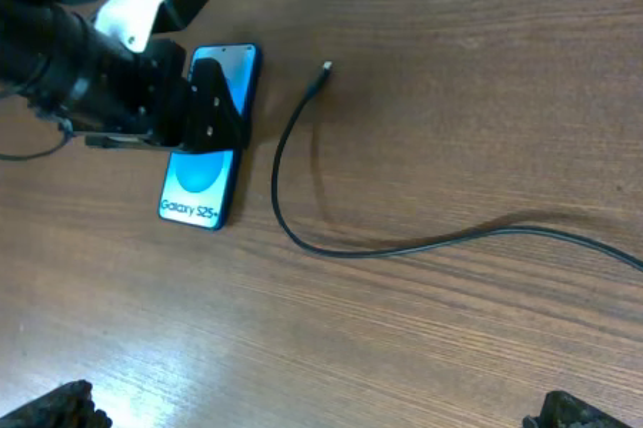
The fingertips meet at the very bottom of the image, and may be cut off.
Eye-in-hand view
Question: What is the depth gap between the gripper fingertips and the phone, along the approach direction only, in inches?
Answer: Around 12.1 in

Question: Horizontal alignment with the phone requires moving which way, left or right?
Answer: Left

